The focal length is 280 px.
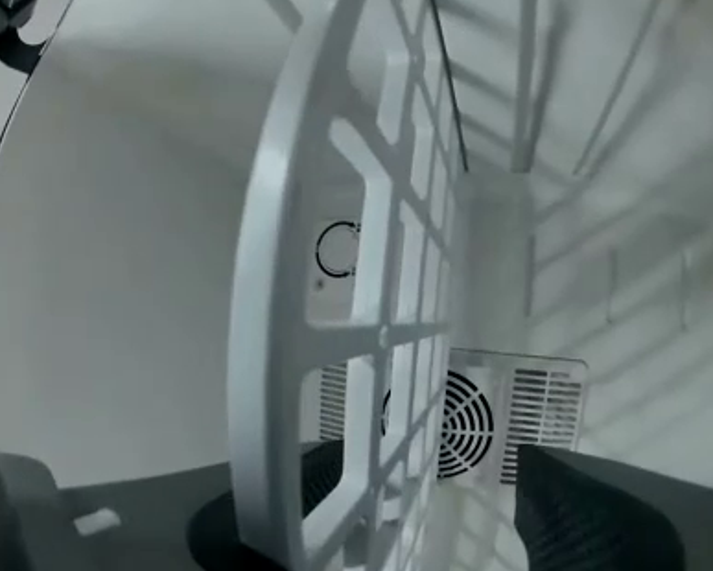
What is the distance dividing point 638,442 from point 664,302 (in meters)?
0.10

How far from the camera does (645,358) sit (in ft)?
0.39

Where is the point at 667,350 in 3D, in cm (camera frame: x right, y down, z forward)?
(20.7, 4.1, 11.0)

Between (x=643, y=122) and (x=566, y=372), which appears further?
(x=566, y=372)

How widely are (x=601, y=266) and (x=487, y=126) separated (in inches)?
4.72

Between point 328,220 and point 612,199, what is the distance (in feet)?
0.71

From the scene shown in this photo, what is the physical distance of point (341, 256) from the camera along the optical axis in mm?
226

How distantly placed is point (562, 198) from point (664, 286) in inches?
3.85

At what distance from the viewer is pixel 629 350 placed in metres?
0.12

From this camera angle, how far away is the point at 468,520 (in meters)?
0.15

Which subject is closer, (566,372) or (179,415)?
(566,372)

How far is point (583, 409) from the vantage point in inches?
5.27

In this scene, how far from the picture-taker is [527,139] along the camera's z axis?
0.412 feet

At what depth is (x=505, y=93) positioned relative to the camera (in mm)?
101

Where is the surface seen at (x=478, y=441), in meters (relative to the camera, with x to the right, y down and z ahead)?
(0.077, 0.104, 0.156)

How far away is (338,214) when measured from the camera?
23.1 centimetres
